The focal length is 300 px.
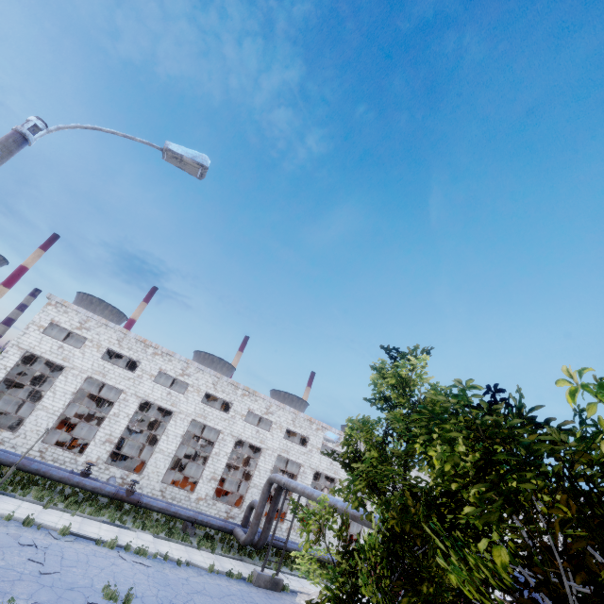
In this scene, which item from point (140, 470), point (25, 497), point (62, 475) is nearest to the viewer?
point (25, 497)

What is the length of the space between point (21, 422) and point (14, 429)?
4.00m

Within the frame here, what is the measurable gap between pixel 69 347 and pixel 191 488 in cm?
1618

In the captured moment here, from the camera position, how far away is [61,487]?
802 inches

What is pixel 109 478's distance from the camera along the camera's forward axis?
22.0 meters

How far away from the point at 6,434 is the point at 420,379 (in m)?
27.7

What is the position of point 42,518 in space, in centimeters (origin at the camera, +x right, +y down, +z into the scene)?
(-1265, 1057, 1474)

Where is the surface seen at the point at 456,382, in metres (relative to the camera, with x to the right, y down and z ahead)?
(1.71, 0.90, 3.35)

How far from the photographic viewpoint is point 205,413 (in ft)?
89.8

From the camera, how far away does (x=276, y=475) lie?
2084cm

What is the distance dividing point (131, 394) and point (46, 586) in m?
16.3

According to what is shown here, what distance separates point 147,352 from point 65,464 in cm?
943

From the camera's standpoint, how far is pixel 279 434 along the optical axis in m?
30.0

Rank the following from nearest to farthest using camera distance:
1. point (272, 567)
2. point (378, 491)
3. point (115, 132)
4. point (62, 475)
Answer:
point (115, 132)
point (378, 491)
point (62, 475)
point (272, 567)

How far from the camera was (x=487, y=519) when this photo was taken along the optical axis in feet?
10.6

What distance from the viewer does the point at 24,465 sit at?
1775 centimetres

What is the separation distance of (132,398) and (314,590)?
62.8ft

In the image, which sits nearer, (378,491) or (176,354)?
(378,491)

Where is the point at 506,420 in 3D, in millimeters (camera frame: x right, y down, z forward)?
(3013, 1746, 4453)

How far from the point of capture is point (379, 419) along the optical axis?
23.2 feet

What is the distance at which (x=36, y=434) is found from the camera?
21.6 m

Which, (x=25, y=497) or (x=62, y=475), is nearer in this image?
(x=25, y=497)

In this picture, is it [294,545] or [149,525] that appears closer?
[149,525]
